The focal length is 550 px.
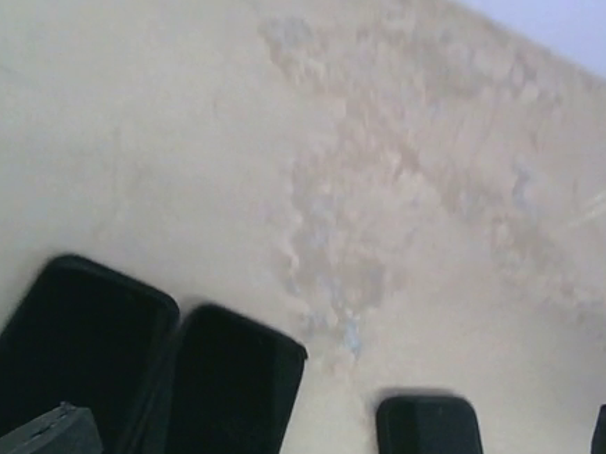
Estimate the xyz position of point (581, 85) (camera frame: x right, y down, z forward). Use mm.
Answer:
(355, -181, 672)

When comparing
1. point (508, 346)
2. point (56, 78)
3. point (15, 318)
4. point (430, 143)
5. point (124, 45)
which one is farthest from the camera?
point (430, 143)

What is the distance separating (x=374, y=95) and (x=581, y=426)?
32.6 centimetres

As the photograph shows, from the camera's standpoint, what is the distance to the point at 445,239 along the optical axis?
439mm

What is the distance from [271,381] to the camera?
1.019 feet

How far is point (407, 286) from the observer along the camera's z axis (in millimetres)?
400

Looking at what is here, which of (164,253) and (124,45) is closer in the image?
(164,253)

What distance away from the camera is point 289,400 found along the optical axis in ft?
1.02

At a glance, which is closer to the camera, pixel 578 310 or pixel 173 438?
pixel 173 438

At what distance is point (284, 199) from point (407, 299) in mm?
116

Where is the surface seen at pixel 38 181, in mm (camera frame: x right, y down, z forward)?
(-150, -26, 317)

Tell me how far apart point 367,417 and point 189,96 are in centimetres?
25.0

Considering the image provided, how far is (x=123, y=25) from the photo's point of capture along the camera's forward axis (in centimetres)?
39.5

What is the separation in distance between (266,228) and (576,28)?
515mm

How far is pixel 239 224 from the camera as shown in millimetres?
361

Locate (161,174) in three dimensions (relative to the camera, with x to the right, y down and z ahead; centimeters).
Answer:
(-8.9, -3.3, 35.4)

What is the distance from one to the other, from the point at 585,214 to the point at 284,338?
1.266 ft

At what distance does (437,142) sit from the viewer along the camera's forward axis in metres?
0.49

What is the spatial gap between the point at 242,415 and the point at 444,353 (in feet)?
0.53

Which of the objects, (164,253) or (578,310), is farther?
(578,310)

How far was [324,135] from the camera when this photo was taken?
1.418ft

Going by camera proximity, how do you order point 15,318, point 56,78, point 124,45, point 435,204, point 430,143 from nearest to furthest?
point 15,318 → point 56,78 → point 124,45 → point 435,204 → point 430,143

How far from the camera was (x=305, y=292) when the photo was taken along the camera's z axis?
359 mm
